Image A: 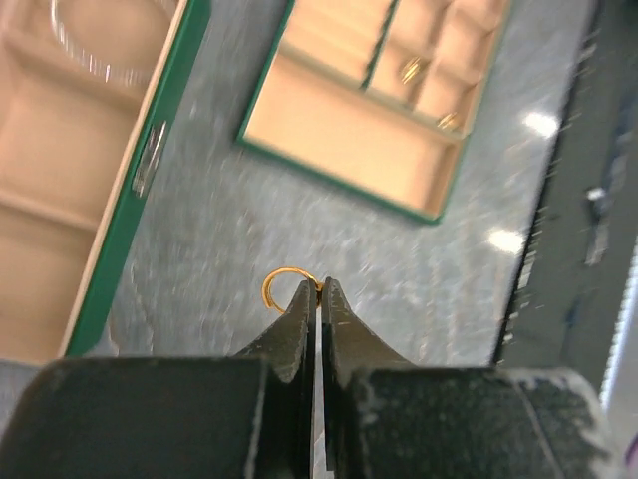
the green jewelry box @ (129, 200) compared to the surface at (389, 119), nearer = The green jewelry box @ (129, 200)
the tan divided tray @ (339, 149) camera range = 28.2 cm
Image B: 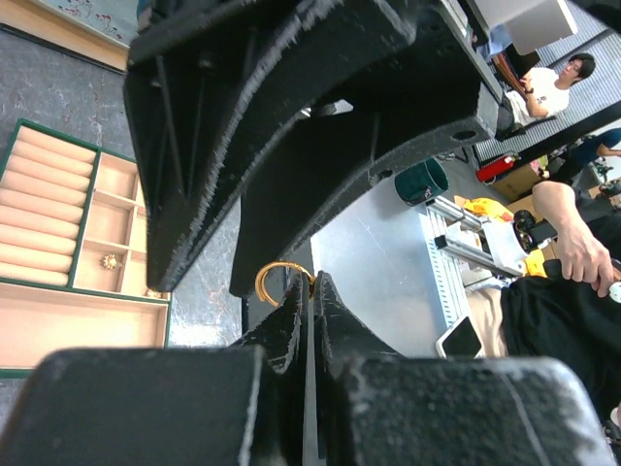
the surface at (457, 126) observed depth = 11.9 cm
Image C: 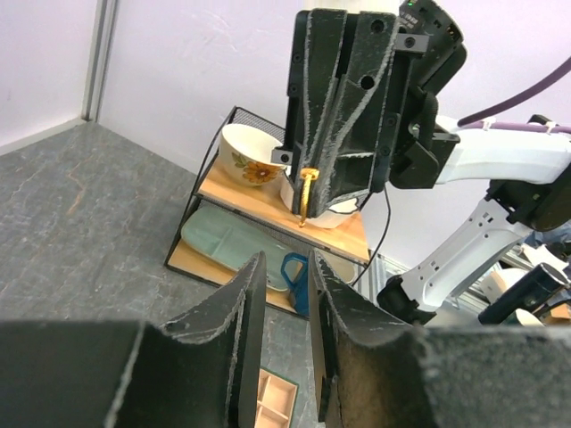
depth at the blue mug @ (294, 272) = 60.6 cm
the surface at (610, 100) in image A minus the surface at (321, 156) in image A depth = 7.7 cm
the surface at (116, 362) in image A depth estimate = 3.5 cm
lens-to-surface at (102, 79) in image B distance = 43.4 cm
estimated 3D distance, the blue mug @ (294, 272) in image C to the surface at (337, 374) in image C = 53.8 cm
